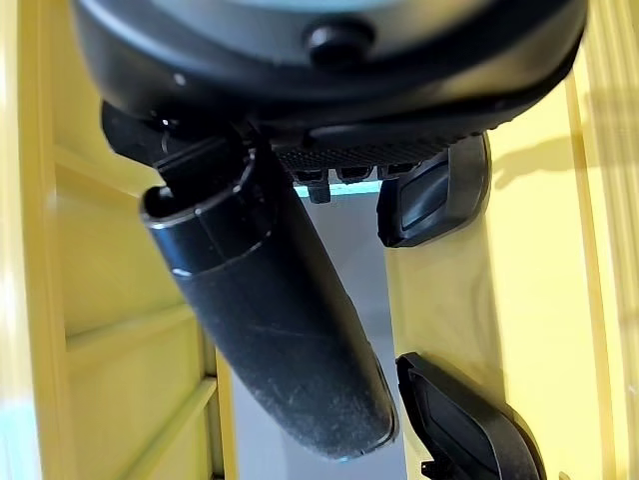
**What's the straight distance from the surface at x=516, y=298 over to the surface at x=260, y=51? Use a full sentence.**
Measured in 3D, the distance from the surface at x=516, y=298 to the surface at x=260, y=51 is 0.298 metres.

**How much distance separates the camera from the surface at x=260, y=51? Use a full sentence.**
From the viewpoint of this photo, the surface at x=260, y=51 is 0.044 metres away.

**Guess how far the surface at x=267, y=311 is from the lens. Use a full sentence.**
Relative to the camera, the surface at x=267, y=311 sits at a depth of 0.061 metres.

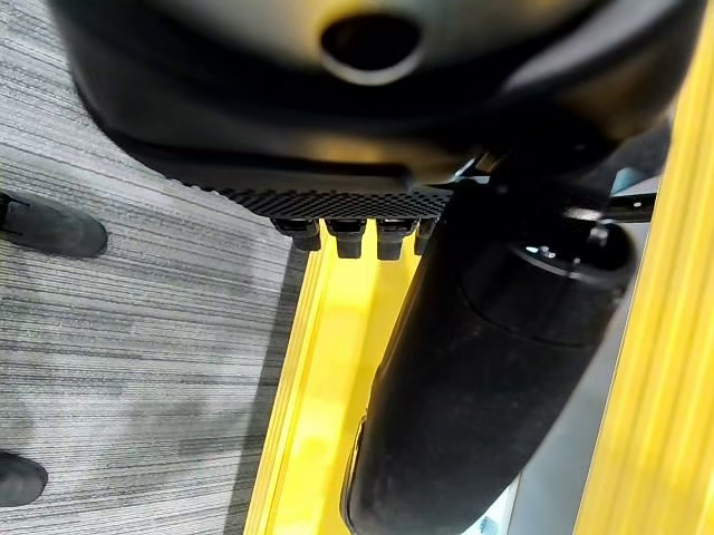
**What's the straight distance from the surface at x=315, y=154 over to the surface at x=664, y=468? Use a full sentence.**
Measured in 3D, the distance from the surface at x=315, y=154 to the surface at x=664, y=468 is 0.219 metres.

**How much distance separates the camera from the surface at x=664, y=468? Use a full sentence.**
From the viewpoint of this photo, the surface at x=664, y=468 is 0.164 metres away.

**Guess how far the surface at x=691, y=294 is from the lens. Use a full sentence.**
Relative to the camera, the surface at x=691, y=294 sits at a depth of 0.167 metres.

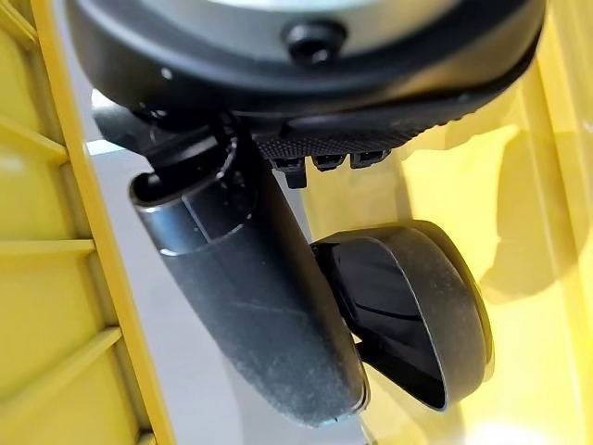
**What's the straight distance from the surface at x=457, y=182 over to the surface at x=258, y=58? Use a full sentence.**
Measured in 3D, the distance from the surface at x=457, y=182 to the surface at x=258, y=58 is 0.161 metres.

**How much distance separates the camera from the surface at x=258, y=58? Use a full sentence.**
From the viewpoint of this photo, the surface at x=258, y=58 is 0.042 metres away.

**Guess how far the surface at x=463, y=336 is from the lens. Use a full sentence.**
Relative to the camera, the surface at x=463, y=336 sits at a depth of 0.162 metres.

